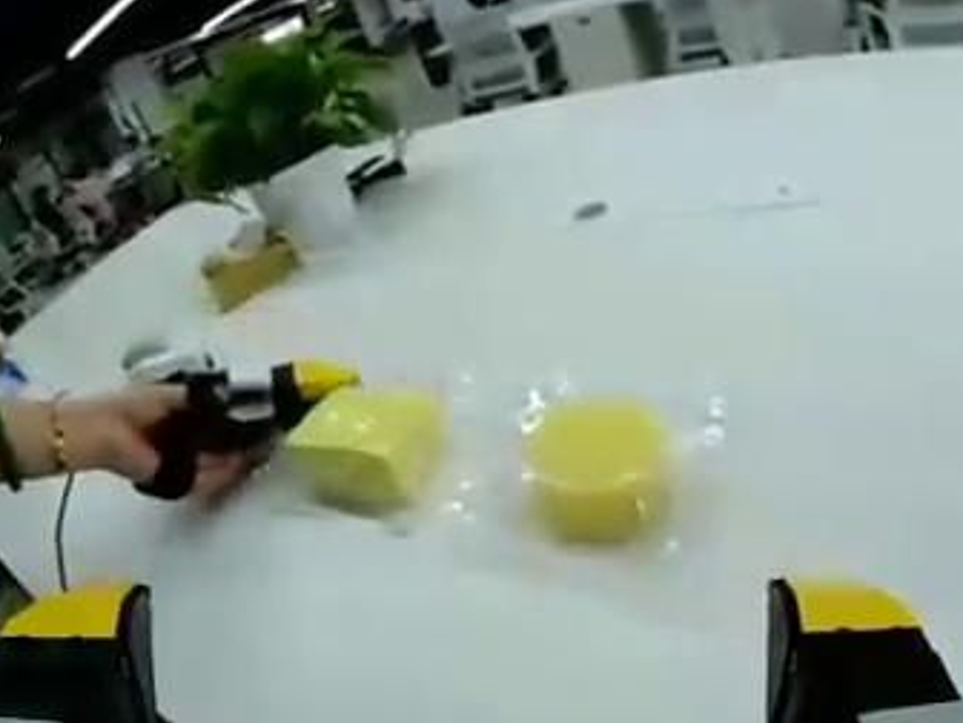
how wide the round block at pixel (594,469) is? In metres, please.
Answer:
approximately 0.077 metres
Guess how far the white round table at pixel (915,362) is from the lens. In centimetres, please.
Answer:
approximately 29.9 centimetres
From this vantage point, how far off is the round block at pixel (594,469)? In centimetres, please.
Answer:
approximately 29.7 centimetres
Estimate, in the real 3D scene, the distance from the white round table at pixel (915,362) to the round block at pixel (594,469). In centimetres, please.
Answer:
approximately 22.2 centimetres
